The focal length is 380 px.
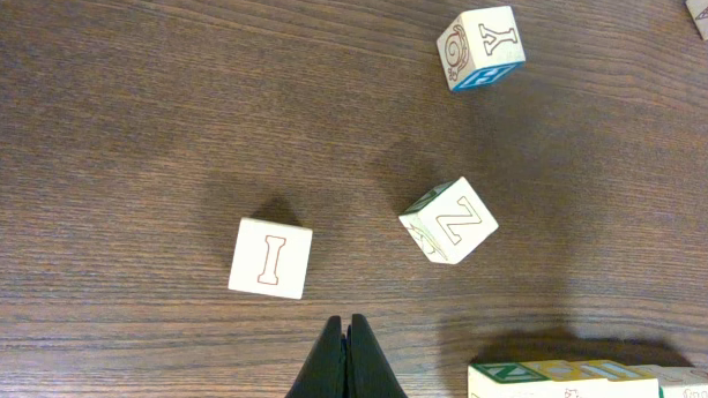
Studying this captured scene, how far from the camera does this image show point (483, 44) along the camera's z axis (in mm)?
188

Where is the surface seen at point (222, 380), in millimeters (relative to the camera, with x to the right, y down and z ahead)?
(-62, 85, 174)

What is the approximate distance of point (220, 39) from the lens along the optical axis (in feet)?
0.63

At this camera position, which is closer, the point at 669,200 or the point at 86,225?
the point at 86,225

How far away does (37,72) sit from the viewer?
17.1cm

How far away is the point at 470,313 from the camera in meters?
0.20

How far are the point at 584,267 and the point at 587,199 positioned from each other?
41 mm

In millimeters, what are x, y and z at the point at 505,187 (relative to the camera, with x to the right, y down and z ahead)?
(87, -7, 217)

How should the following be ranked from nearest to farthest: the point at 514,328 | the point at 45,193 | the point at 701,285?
the point at 45,193 → the point at 514,328 → the point at 701,285

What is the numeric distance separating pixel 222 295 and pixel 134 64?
121 mm

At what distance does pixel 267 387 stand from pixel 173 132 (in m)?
0.13

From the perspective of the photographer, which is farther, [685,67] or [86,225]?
[685,67]

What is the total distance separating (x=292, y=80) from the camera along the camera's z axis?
197 millimetres

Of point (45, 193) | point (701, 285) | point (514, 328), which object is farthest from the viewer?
point (701, 285)

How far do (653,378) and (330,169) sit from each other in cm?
19.6

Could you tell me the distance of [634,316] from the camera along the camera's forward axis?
226 millimetres

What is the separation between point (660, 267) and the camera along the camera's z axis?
0.23 metres

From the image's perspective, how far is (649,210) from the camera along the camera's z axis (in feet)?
0.78

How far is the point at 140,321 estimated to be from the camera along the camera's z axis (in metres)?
0.17

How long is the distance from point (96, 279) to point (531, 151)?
0.24m

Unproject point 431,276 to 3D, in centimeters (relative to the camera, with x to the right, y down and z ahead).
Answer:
(4.1, 4.2, 20.2)

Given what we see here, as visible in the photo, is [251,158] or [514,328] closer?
[251,158]

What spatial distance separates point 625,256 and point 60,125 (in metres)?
0.32
